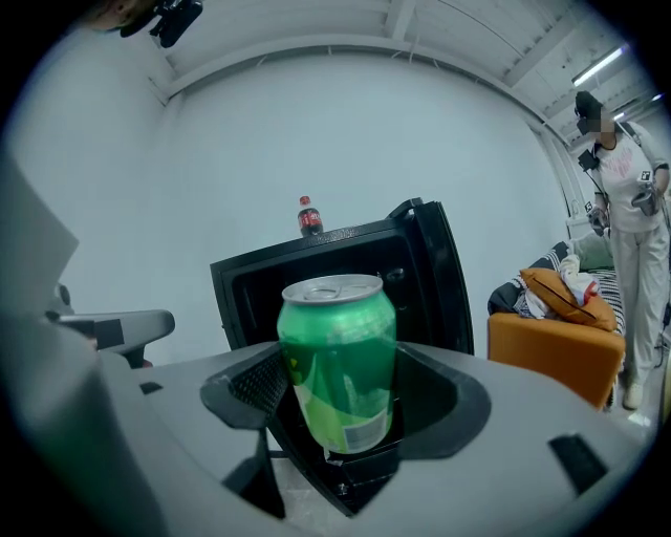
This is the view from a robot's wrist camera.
foreground pick, the fridge at (260,296) vs the surface at (412,144):
the fridge at (260,296)
more distant: the surface at (395,301) or the can at (338,363):
the surface at (395,301)
the surface at (464,237) z distance from camera:
66.2cm
depth at the surface at (340,208):
63.2cm
closest to lens, the surface at (244,159) or the surface at (403,245):
the surface at (403,245)
the can at (338,363)–the fridge at (260,296) distance:
29.8cm
